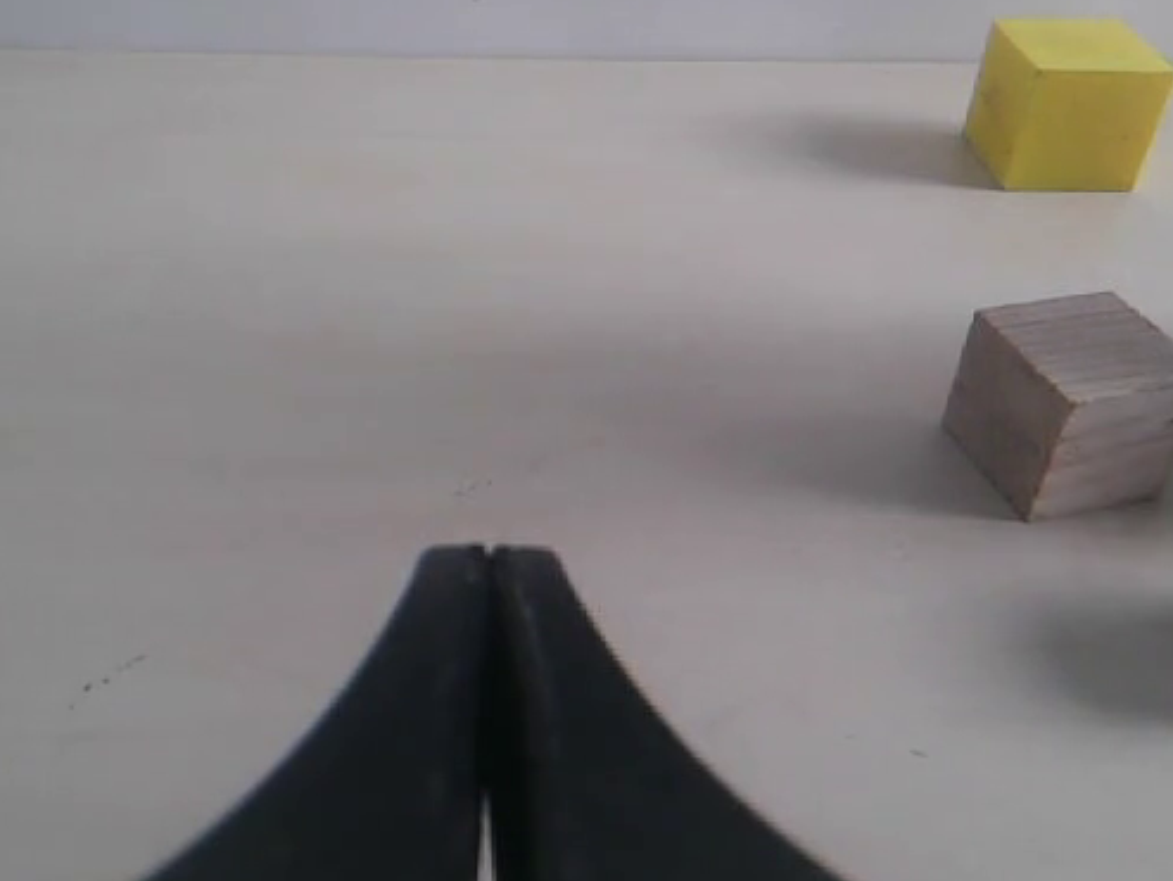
[request] I'd like to know the width of the plywood cube at pixel (1074,404). (in mm)
[reply] 76
[request] Which is more close to camera, the yellow cube at pixel (1069,100) or the plywood cube at pixel (1074,404)?
[reply] plywood cube
